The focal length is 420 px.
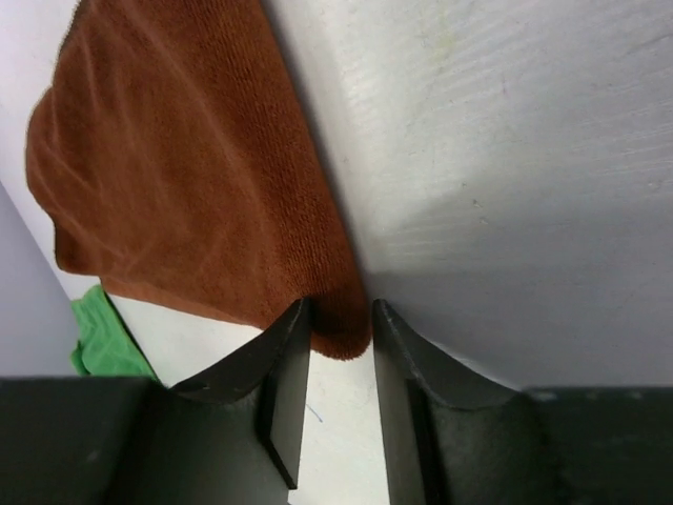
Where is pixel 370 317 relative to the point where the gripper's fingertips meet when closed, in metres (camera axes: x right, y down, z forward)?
(0.011, 0.004, 0.006)

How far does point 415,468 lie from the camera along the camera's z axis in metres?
0.063

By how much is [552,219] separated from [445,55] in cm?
4.6

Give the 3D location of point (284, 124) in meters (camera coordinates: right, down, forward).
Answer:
(-0.020, -0.044, 0.134)

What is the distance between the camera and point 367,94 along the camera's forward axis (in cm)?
11.6

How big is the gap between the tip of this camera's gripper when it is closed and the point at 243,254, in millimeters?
62

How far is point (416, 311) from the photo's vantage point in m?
0.141

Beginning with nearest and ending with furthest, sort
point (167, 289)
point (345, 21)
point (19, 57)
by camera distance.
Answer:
point (345, 21) < point (167, 289) < point (19, 57)

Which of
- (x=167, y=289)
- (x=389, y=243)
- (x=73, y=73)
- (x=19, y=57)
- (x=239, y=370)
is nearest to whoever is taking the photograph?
(x=239, y=370)

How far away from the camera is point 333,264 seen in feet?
0.484

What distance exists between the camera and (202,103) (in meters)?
0.152

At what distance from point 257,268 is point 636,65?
148 mm

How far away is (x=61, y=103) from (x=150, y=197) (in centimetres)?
7.9

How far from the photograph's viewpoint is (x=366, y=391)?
0.186 meters

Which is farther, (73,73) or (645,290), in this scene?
(73,73)

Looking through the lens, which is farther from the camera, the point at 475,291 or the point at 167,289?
the point at 167,289

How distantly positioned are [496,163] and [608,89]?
0.027 metres

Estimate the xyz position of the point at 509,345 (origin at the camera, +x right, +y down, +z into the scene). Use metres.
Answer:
(0.048, 0.025, 0.121)

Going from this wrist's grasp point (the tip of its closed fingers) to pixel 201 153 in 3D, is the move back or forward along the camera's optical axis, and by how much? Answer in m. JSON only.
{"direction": "forward", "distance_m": 0.027}

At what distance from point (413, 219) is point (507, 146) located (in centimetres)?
3.6

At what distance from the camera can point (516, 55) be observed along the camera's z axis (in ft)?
0.283

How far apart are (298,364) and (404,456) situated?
3.8 cm

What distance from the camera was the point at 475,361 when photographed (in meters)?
0.133

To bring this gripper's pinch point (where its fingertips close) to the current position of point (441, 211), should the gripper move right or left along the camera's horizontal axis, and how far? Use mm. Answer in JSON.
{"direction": "right", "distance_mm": 28}

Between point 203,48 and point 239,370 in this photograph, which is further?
point 203,48

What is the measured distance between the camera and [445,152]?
0.108 m

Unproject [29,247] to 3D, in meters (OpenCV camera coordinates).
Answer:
(-0.531, -0.019, 0.688)
